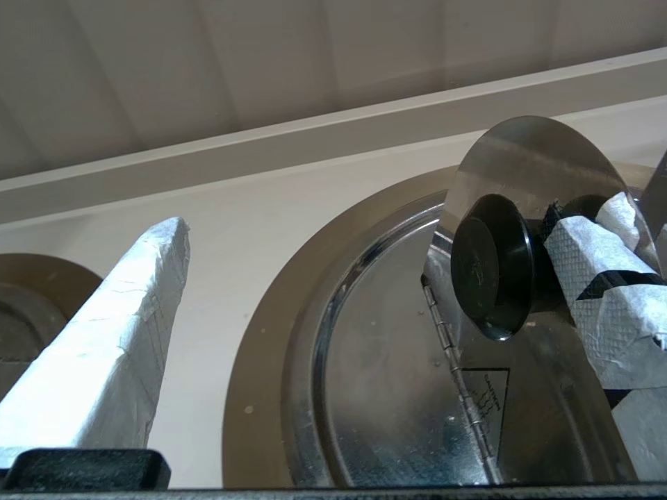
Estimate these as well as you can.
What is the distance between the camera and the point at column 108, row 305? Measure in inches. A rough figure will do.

3 inches

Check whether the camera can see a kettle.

nope

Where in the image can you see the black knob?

column 493, row 267

